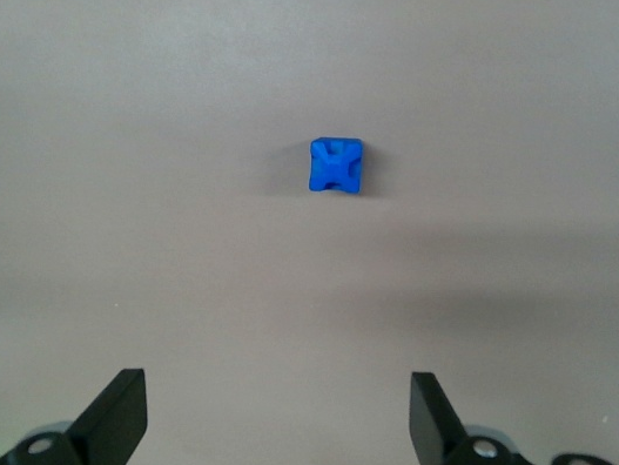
Which one is more in the foreground, point 257,424 or point 598,265?
=> Point 598,265
Please give distance of point 79,379 from point 465,63.
=> Approx. 23.5 in
How far into the scene is point 465,63, counting from the camera?
=> Approx. 17.5 in
